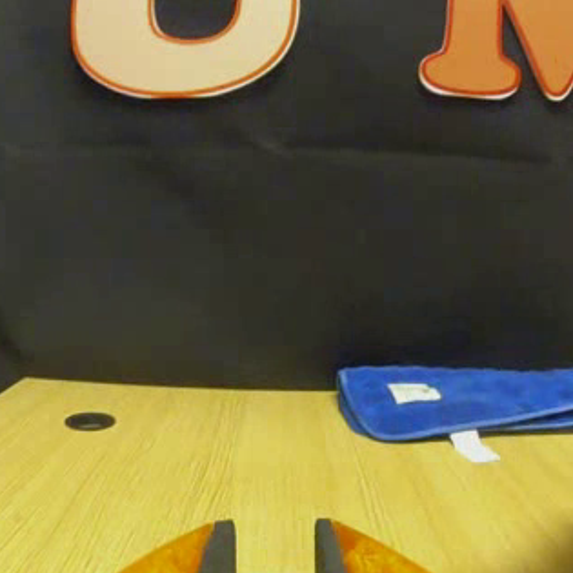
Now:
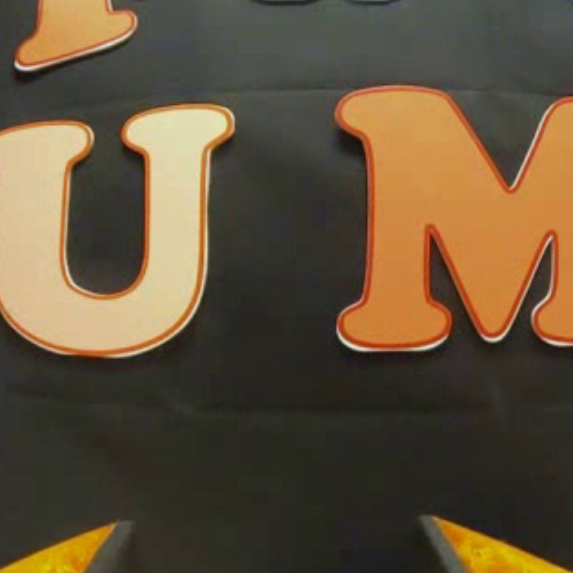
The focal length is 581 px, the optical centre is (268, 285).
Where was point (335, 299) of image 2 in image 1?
[418, 48]
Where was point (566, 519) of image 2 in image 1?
out of view
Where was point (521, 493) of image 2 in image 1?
out of view
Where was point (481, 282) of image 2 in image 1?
[545, 49]
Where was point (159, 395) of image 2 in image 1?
[245, 134]
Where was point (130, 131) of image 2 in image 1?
out of view
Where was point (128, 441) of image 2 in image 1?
[212, 187]
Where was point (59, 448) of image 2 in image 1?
[139, 200]
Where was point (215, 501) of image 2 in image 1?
[296, 247]
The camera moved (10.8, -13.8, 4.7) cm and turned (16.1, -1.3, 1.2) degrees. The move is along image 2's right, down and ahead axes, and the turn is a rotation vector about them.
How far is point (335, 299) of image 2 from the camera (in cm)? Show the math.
In image 1: (418, 48)
Lens distortion: too large to triangulate
Depth ≈ 59.9 cm
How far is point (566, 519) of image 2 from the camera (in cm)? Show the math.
In image 1: out of view, so can't triangulate
Depth ≈ 56.4 cm
